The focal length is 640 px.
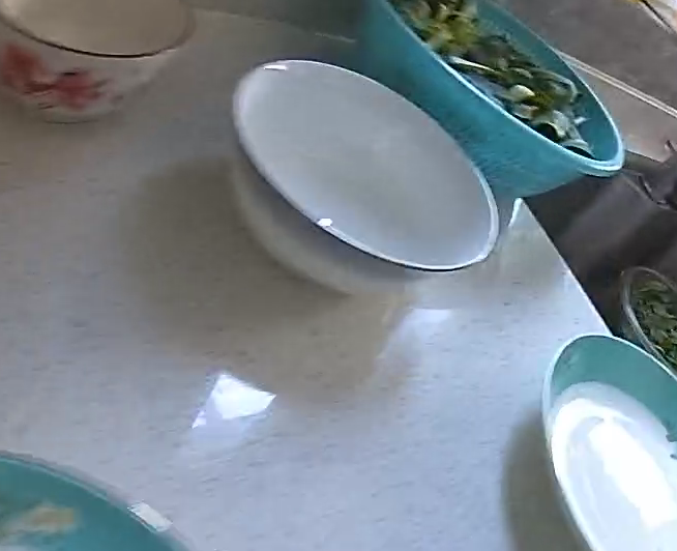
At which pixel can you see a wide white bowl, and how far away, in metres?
(358,173), 0.361 metres

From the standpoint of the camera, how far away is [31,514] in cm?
17.3

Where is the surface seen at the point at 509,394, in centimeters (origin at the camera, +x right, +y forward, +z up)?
(9.3, 33.6, -6.4)

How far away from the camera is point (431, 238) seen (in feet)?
1.153

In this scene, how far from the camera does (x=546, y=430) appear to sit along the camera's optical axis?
1.036ft

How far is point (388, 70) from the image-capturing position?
43.0 cm

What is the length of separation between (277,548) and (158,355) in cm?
9.0

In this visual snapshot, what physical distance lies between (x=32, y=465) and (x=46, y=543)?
0.080 ft

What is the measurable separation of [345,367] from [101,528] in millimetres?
143

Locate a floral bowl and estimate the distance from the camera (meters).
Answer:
(86, 35), 0.320 meters

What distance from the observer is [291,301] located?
30.7 cm

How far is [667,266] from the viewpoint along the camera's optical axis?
983 millimetres

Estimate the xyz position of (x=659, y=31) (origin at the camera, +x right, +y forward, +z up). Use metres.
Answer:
(0.388, 0.715, 0.338)

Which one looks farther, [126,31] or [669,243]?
[669,243]

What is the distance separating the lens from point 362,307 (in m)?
0.327

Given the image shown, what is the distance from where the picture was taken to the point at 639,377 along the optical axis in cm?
38.1

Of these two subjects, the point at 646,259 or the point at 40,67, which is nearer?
the point at 40,67

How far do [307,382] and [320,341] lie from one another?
0.026 m
